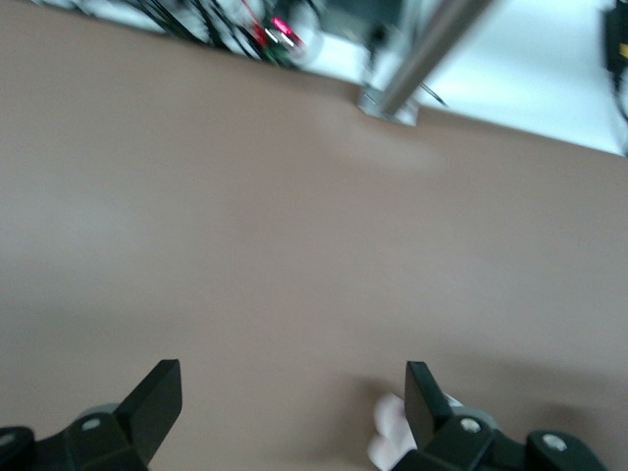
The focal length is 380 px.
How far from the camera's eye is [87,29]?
0.515m

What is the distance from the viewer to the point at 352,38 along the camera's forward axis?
56.3 cm

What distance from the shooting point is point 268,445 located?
19.39 inches

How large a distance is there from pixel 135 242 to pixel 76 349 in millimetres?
150

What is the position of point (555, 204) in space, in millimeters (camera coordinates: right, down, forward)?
(374, -55, 591)

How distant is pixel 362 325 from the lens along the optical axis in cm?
52.7

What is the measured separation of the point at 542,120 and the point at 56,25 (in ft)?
2.373

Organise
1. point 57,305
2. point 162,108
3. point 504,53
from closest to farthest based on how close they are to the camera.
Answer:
point 57,305 → point 162,108 → point 504,53

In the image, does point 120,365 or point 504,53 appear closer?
point 120,365

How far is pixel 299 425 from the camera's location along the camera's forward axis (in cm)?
50.1

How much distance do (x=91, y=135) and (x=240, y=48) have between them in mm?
238

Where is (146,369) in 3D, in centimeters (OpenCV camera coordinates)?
(-21.7, 16.5, 48.1)

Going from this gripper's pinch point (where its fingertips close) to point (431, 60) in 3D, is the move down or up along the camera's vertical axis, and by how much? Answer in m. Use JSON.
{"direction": "up", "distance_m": 0.256}

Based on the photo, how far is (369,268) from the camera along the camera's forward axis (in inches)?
21.12

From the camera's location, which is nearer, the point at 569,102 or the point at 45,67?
the point at 45,67

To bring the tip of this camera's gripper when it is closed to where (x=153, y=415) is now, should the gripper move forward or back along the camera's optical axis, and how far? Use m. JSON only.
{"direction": "back", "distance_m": 0.038}

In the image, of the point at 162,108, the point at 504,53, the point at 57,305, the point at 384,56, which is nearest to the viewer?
the point at 57,305

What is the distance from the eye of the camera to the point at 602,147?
2.009 ft

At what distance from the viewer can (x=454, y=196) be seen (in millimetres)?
568

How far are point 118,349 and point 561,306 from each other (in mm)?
633

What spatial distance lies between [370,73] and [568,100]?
0.332 meters

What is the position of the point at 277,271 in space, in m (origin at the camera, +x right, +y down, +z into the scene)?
(-0.054, 0.043, 0.518)

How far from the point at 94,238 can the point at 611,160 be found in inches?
31.08

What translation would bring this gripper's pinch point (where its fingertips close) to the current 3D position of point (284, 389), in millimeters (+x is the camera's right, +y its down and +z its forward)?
(-33, 136, 338)

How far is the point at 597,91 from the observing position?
0.619m

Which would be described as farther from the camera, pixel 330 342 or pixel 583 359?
pixel 583 359

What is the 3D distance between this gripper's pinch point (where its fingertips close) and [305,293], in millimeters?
356
